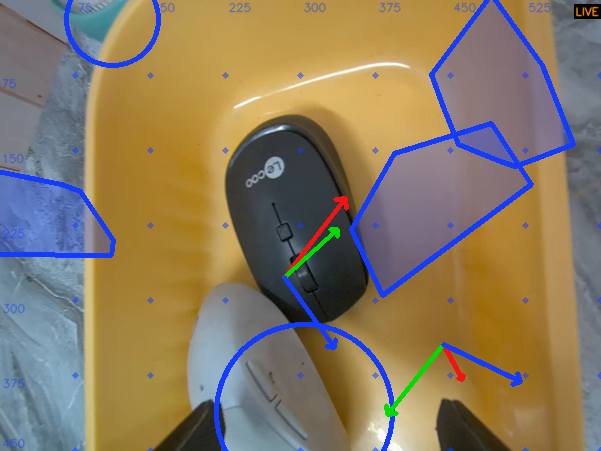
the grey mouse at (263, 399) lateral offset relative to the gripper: left by 0.027 meters
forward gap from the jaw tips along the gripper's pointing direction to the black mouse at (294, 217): 0.065 meters
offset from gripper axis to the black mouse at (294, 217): left by 0.019 meters, up by 0.042 meters
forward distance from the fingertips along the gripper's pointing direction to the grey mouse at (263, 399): 0.012 meters
